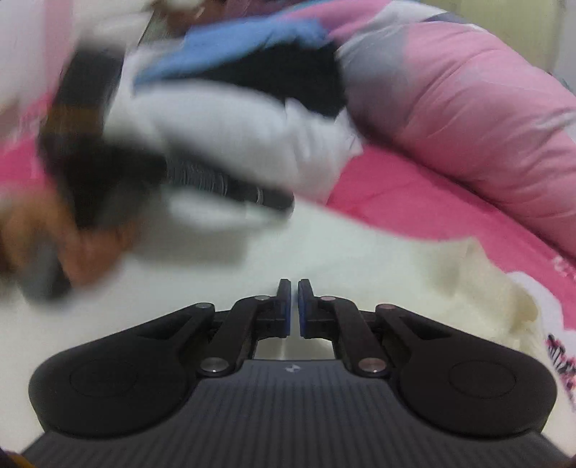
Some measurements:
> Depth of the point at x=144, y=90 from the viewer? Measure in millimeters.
approx. 261 millimeters
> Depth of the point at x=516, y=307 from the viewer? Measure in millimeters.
approx. 184 millimeters
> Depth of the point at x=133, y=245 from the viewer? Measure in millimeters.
approx. 189 millimeters
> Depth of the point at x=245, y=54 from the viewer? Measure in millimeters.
approx. 313 millimeters
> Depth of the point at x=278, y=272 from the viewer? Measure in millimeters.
approx. 190 millimeters
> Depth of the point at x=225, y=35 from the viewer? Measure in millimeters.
approx. 304 millimeters
